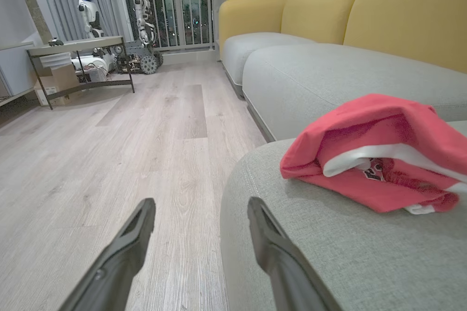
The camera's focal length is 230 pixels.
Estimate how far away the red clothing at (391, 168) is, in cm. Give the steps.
Physical size: about 10.8 cm
Edge pixels: (379, 212), (410, 101)
Apparent size = sqrt((410 - 379)^2 + (212 - 101)^2) = 115 px
Distance = focal length * physical size / apparent size = 230 * 10.8 / 115 = 21.6 cm
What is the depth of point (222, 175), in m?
0.96
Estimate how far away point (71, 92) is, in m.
2.09
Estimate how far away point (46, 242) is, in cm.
73.9
